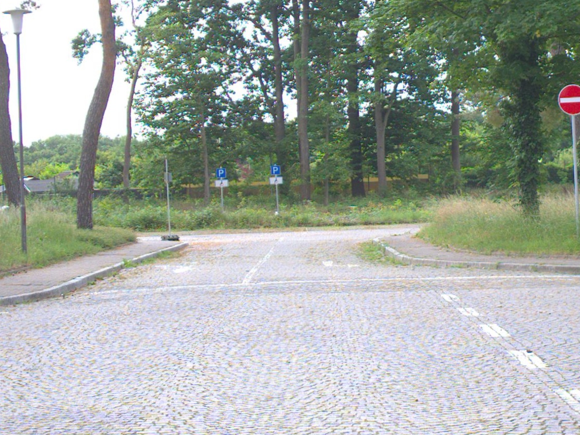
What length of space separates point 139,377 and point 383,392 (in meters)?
2.50

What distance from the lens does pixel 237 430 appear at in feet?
36.7

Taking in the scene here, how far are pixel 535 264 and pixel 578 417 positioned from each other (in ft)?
71.8

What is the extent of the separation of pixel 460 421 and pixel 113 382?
379 cm

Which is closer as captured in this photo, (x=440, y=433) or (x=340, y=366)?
(x=440, y=433)

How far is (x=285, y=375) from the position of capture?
14.4m

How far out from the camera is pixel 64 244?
1629 inches

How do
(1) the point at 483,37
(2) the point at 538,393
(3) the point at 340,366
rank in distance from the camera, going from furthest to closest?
(1) the point at 483,37
(3) the point at 340,366
(2) the point at 538,393

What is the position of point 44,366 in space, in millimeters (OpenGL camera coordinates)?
(-2176, -1316, -15934)

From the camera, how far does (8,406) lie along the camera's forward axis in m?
13.0

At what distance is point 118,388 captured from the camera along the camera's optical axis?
550 inches

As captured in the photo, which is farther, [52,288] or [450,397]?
[52,288]

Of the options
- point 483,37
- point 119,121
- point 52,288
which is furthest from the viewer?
point 119,121

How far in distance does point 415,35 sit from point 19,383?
1080 inches

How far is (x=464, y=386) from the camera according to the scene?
13370mm

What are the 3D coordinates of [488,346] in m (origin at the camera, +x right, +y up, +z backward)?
(1.85, -1.19, -16.61)

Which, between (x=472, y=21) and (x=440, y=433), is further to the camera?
(x=472, y=21)

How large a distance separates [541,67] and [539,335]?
22.7m

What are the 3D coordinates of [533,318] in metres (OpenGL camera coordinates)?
(2.68, -1.11, -19.58)

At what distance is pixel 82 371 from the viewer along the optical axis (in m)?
15.4

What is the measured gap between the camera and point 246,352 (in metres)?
16.5

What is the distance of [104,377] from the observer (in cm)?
1487

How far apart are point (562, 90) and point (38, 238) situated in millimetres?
12144
